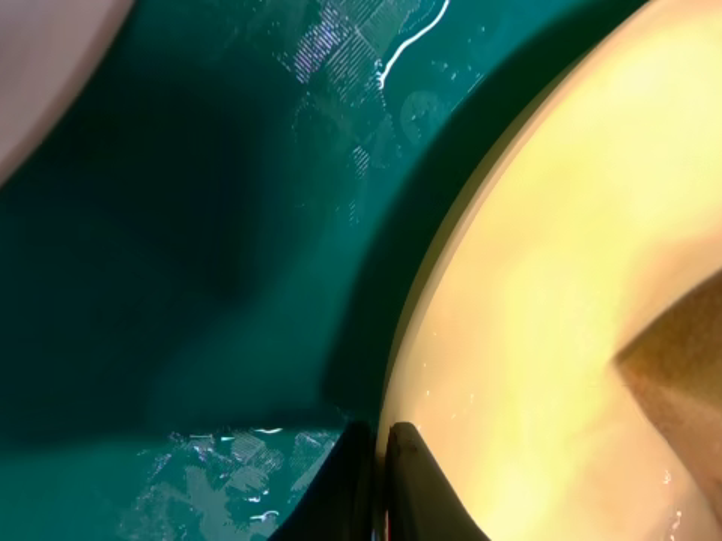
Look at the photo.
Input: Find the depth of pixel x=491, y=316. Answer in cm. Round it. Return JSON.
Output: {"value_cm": 10}
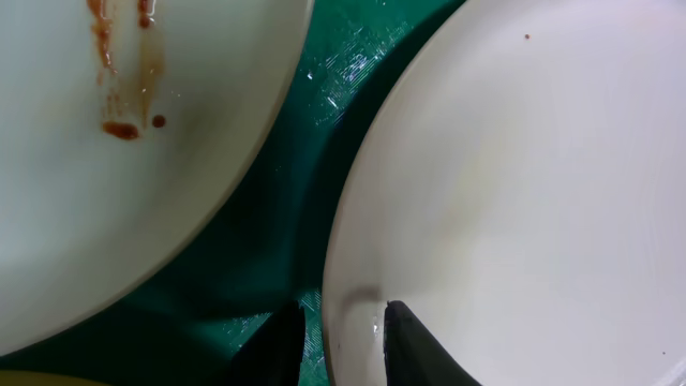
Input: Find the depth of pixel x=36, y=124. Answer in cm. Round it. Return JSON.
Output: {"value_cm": 8}
